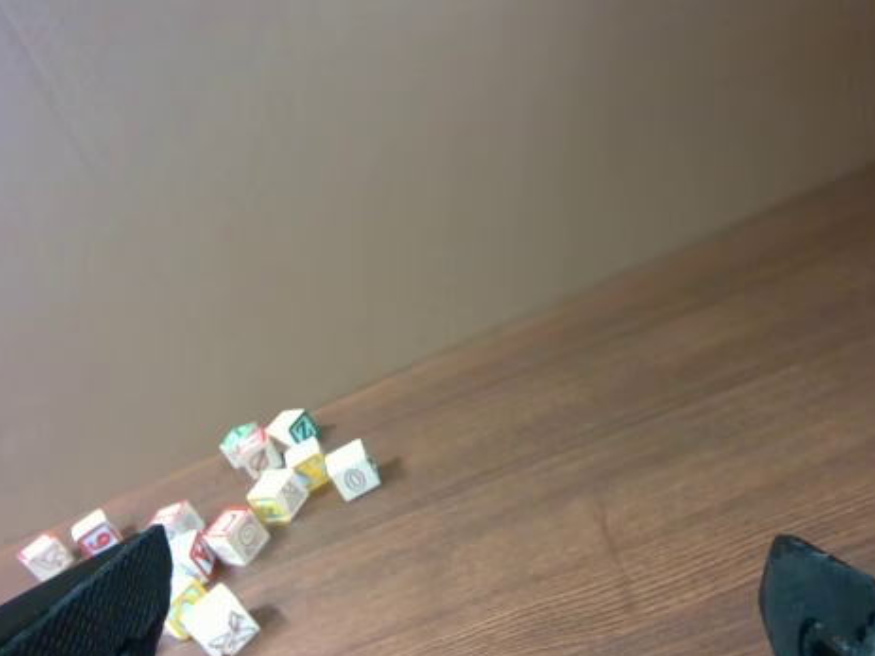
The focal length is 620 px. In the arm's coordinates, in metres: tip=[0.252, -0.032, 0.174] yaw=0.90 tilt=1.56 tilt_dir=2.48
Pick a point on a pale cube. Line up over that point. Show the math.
Pale cube: at (235, 537)
Where the gripper would land: below the picture
Gap right in the picture ≈ -0.254 m
Gap up in the picture ≈ 0.269 m
Picture right, in the arm's axes = (cos(yaw), sin(yaw)) = (cos(0.90), sin(0.90)) = (0.622, 0.783)
Picture up, in the arm's axes = (-sin(yaw), cos(yaw)) = (-0.783, 0.622)
Move = gap right · picture right + gap up · picture up = -0.254 · (0.622, 0.783) + 0.269 · (-0.783, 0.622) = (-0.369, -0.032) m
Goal = tip + move = (0.252, -0.032) + (-0.369, -0.032) = (-0.117, -0.064) m
Distance to move = √((-0.369)² + (-0.032)²) = 0.370 m
Already lined up (within 0.02 m)? 0.370 ≥ 0.02, so no
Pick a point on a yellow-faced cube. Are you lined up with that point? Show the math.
Yellow-faced cube: at (307, 456)
Where the gripper would land: below the picture
Gap right in the picture ≈ -0.209 m
Gap up in the picture ≈ 0.336 m
Picture right, in the arm's axes = (cos(yaw), sin(yaw)) = (cos(0.90), sin(0.90)) = (0.622, 0.783)
Picture up, in the arm's axes = (-sin(yaw), cos(yaw)) = (-0.783, 0.622)
Move = gap right · picture right + gap up · picture up = -0.209 · (0.622, 0.783) + 0.336 · (-0.783, 0.622) = (-0.393, 0.045) m
Goal = tip + move = (0.252, -0.032) + (-0.393, 0.045) = (-0.141, 0.013) m
Distance to move = √((-0.393)² + 0.045²) = 0.396 m
Lined up (within 0.02 m)? 0.396 ≥ 0.02, so no
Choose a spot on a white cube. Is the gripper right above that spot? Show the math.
White cube: at (352, 469)
Where the gripper would land: below the picture
Gap right in the picture ≈ -0.164 m
Gap up in the picture ≈ 0.304 m
Picture right, in the arm's axes = (cos(yaw), sin(yaw)) = (cos(0.90), sin(0.90)) = (0.622, 0.783)
Picture up, in the arm's axes = (-sin(yaw), cos(yaw)) = (-0.783, 0.622)
Move = gap right · picture right + gap up · picture up = -0.164 · (0.622, 0.783) + 0.304 · (-0.783, 0.622) = (-0.340, 0.061) m
Goal = tip + move = (0.252, -0.032) + (-0.340, 0.061) = (-0.088, 0.029) m
Distance to move = √((-0.340)² + 0.061²) = 0.345 m
Lined up (within 0.02 m)? 0.345 ≥ 0.02, so no
